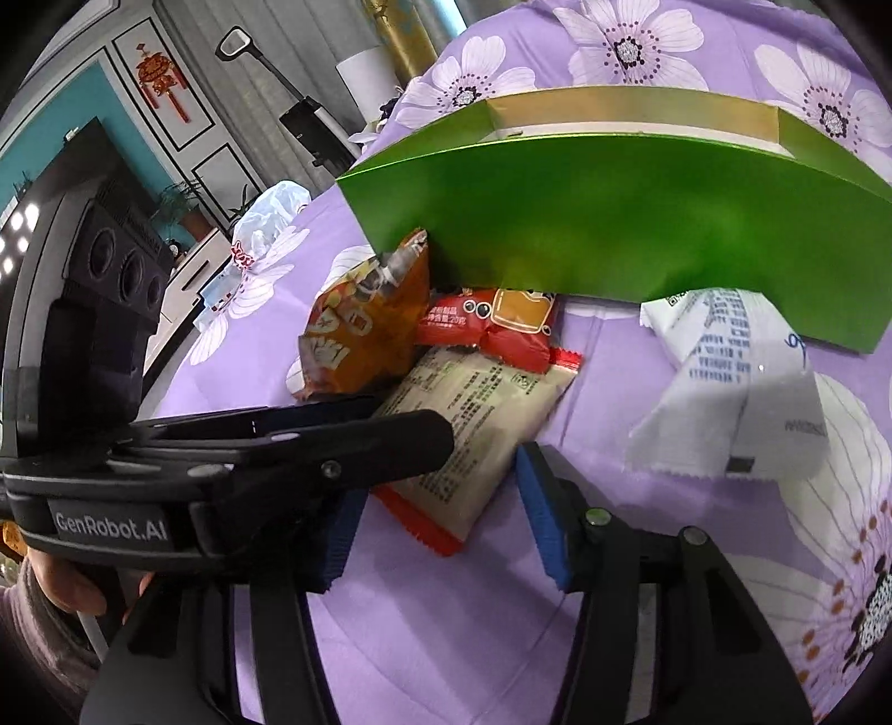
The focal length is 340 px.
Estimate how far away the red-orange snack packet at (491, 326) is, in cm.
15.1
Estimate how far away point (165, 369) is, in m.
1.47
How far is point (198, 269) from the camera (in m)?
1.52
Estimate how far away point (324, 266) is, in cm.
27.3
